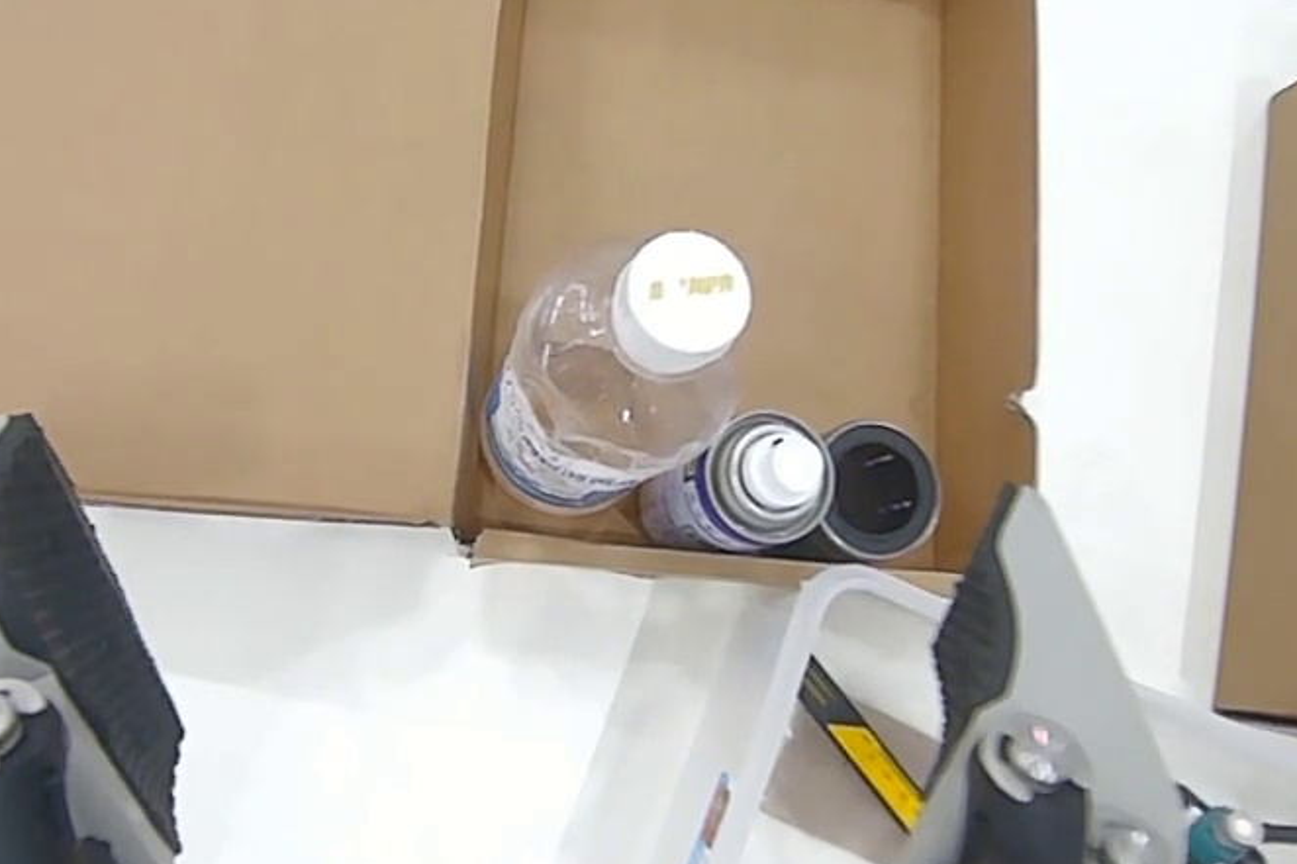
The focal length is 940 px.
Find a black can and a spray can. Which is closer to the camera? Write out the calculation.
Black can: at (880, 484), depth ≈ 34.1 cm
Spray can: at (757, 463), depth ≈ 29.3 cm
Comparison: 29.3 < 34.1
Closer: spray can
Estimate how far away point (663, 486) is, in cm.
33.6
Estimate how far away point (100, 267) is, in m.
0.337
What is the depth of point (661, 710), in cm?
38.5
